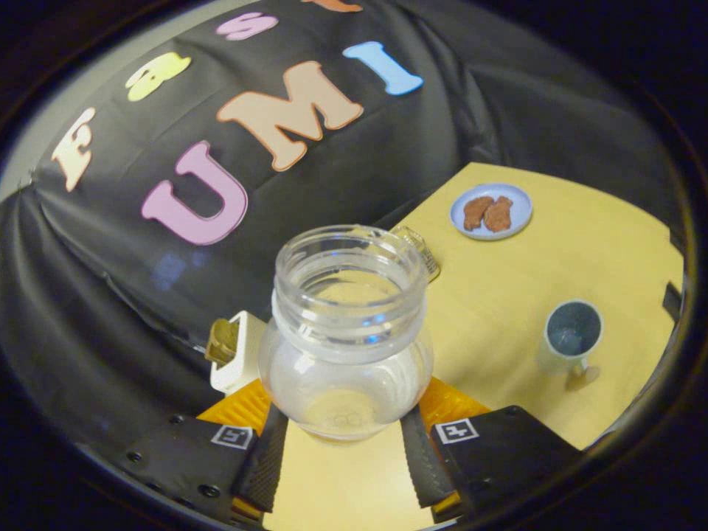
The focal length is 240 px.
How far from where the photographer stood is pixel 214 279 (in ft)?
2.281

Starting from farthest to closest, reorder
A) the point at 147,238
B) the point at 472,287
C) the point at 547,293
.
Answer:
the point at 147,238, the point at 472,287, the point at 547,293

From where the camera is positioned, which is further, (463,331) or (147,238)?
(147,238)

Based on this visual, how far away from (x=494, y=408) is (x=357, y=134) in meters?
0.811

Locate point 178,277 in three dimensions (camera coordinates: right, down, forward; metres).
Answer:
(-0.580, 0.040, 0.646)

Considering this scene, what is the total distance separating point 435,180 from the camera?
776mm

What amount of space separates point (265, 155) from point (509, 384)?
79.3cm

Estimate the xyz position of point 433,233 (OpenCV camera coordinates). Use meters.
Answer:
(0.204, -0.096, 0.594)

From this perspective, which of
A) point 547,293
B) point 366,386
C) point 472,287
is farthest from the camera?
point 472,287

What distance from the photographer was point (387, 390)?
0.078 meters

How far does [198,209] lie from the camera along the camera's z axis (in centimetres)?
58.3

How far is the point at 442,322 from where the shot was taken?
1.309 feet

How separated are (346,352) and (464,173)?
85.2 centimetres

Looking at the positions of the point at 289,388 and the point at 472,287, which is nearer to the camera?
the point at 289,388

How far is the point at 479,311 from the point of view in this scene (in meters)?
0.374

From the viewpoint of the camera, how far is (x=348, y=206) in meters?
0.732

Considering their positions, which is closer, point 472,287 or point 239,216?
point 472,287

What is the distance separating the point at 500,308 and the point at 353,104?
725 millimetres

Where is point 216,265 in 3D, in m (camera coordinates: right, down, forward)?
(-0.434, -0.003, 0.679)

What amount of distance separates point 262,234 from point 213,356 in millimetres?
431

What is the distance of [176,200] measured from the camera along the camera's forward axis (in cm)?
54.6

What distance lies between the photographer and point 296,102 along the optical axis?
52.5 cm

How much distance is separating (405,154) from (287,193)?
0.406 m
